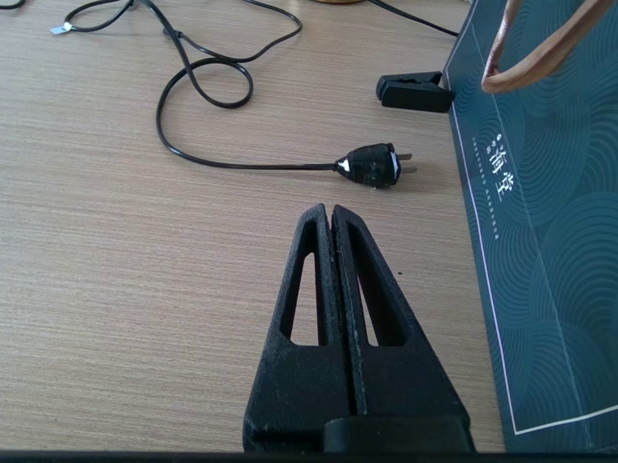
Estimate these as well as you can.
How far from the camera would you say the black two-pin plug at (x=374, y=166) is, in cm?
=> 24.2 centimeters.
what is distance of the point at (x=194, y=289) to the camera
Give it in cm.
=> 21.5 centimeters.
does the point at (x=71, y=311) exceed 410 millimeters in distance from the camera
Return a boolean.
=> False
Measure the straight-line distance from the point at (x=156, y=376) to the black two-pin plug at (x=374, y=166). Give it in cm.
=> 16.0 centimeters.
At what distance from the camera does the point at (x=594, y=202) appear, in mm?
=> 159 millimeters.
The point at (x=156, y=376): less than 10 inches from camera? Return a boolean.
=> True
